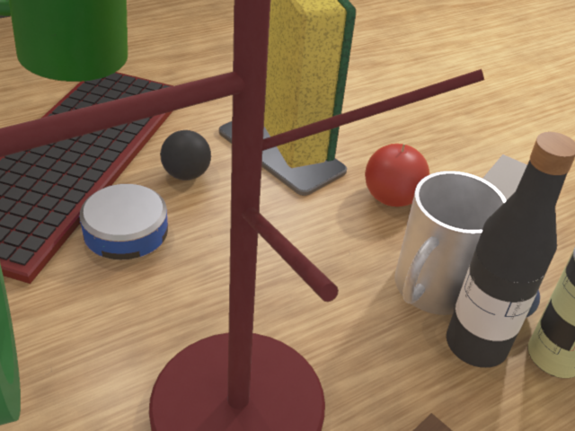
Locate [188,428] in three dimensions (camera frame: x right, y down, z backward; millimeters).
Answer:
(-78, 168, -548)

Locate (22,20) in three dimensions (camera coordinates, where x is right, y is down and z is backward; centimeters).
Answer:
(-15.9, -11.7, -42.2)

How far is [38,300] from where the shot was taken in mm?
652

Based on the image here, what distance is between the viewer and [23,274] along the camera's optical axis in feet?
2.158

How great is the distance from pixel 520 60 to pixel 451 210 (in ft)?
1.596

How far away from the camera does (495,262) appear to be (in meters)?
0.548

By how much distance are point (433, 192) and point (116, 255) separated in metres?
0.316

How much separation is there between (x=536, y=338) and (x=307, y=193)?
11.64 inches

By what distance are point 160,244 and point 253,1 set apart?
41.6 cm

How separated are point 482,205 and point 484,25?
1.931 ft

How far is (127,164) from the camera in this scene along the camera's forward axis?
2.628ft

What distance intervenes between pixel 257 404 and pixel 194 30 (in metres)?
0.668

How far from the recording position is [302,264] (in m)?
0.334

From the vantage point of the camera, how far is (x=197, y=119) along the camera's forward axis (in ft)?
2.904

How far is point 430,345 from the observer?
64.2 cm

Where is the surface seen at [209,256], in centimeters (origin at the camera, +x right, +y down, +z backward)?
(-7.9, 4.2, -70.8)

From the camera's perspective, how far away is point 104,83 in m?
0.901

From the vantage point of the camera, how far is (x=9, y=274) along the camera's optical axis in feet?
2.178
